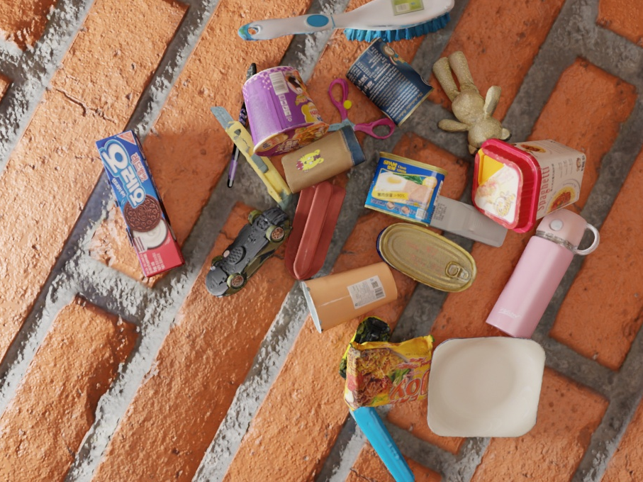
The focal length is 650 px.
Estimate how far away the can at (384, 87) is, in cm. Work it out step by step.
Edges: (360, 54), (416, 108)
Real span across the view ≈ 11.1 cm
Apparent span = √((416 - 360)² + (108 - 54)²) = 78 px
Depth = focal length × real span / apparent span = 650 × 11.1 / 78 = 92.5 cm
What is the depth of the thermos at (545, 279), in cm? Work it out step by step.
Edges: (581, 217), (498, 329)
Real span across the view ≈ 20.1 cm
Apparent span = √((581 - 498)² + (329 - 217)²) = 139 px
Depth = focal length × real span / apparent span = 650 × 20.1 / 139 = 94.0 cm
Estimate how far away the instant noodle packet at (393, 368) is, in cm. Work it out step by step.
Edges: (345, 369), (430, 369)
Real span across the view ≈ 12.0 cm
Apparent span = 430 - 345 = 85 px
Depth = focal length × real span / apparent span = 650 × 12.0 / 85 = 91.8 cm
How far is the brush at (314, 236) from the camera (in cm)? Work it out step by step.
Edges: (327, 181), (297, 279)
Real span across the view ≈ 14.8 cm
Apparent span = √((327 - 297)² + (279 - 181)²) = 102 px
Depth = focal length × real span / apparent span = 650 × 14.8 / 102 = 94.3 cm
